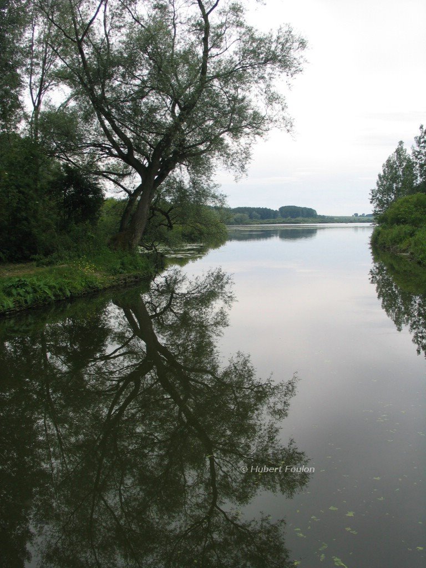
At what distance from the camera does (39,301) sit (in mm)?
13594

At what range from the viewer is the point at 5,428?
5.55 metres

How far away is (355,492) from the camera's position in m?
4.06

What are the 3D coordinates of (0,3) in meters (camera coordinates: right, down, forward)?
(-9.30, -12.29, 18.92)

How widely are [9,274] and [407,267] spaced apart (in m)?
19.3

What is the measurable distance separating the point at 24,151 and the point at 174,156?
21.3ft

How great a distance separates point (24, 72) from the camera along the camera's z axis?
23.0 meters

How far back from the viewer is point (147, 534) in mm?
3643

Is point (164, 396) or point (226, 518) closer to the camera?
point (226, 518)

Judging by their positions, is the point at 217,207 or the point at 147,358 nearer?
the point at 147,358

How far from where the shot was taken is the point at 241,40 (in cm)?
1903

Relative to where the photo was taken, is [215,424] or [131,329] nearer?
[215,424]

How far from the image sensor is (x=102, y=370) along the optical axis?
776cm

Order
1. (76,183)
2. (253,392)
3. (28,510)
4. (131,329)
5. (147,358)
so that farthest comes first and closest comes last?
1. (76,183)
2. (131,329)
3. (147,358)
4. (253,392)
5. (28,510)

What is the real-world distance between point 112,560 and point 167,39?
19.1 meters

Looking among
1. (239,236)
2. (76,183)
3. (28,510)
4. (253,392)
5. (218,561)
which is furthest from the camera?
(239,236)

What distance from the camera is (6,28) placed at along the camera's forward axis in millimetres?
19672

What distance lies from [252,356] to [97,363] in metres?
2.96

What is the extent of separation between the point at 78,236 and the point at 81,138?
4.73 m

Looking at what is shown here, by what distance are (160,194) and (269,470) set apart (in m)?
21.3

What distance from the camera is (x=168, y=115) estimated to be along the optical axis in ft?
63.0

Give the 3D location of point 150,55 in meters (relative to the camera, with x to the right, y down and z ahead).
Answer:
(-2.50, -9.16, 17.33)

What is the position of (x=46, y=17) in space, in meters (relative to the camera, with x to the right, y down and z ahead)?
(-6.93, -11.11, 18.00)
